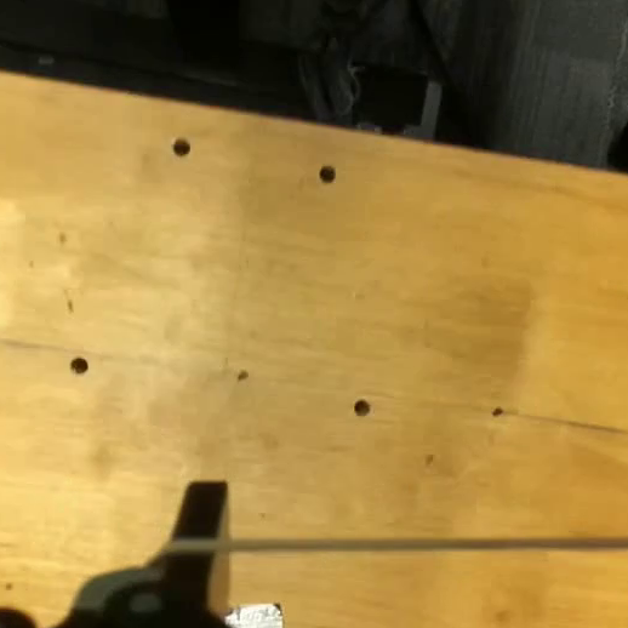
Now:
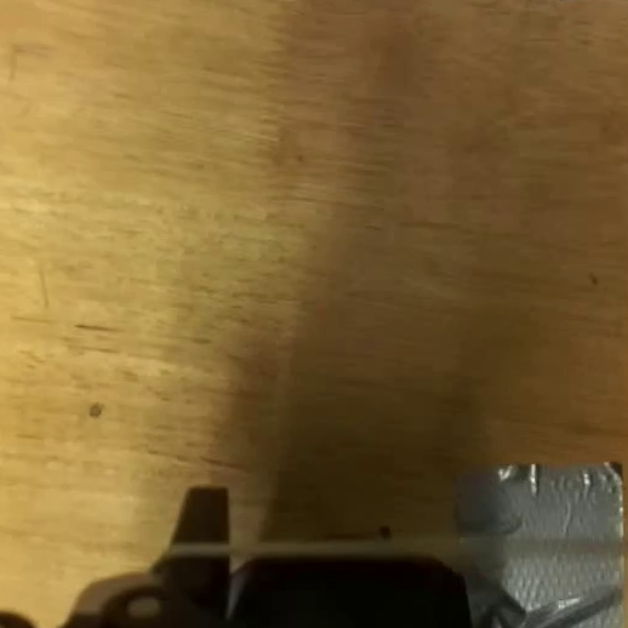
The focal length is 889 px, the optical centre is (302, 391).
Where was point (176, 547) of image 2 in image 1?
on the gripper
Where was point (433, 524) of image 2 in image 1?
out of view
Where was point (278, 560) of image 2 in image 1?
out of view
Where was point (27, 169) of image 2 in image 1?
out of view
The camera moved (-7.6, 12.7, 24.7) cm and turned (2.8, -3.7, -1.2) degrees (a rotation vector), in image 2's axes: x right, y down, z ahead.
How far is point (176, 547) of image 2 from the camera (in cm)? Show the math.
Same point in image 1: it moves with the camera, so can't triangulate
Depth by eye ≈ 13.4 cm
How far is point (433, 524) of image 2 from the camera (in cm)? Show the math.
Same point in image 1: out of view, so can't triangulate
Depth by eye ≈ 26.4 cm
